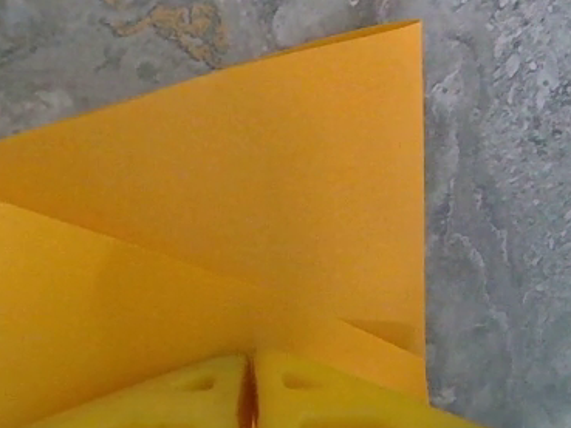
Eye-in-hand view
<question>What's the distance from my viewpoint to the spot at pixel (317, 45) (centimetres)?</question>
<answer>8.2 centimetres</answer>
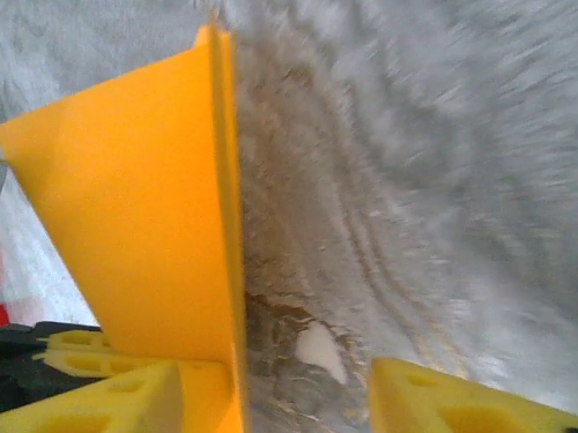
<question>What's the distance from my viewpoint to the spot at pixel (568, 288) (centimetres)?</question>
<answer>10.1 centimetres</answer>
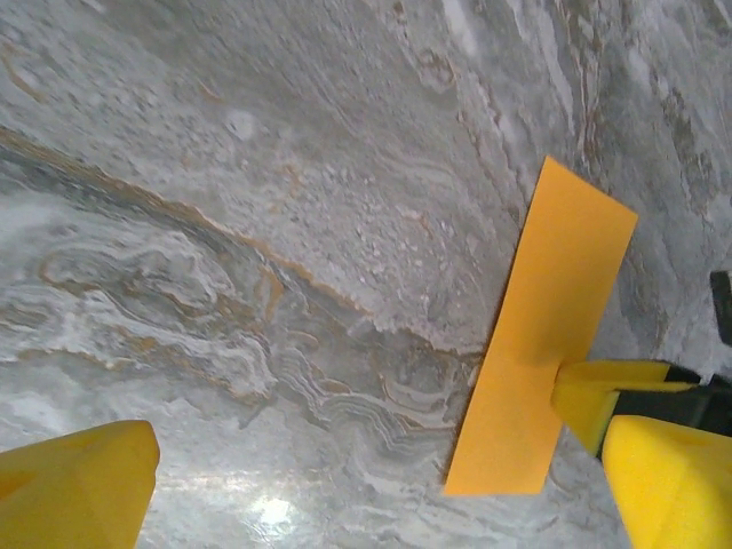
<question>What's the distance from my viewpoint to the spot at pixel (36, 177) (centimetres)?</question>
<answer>13.1 centimetres</answer>
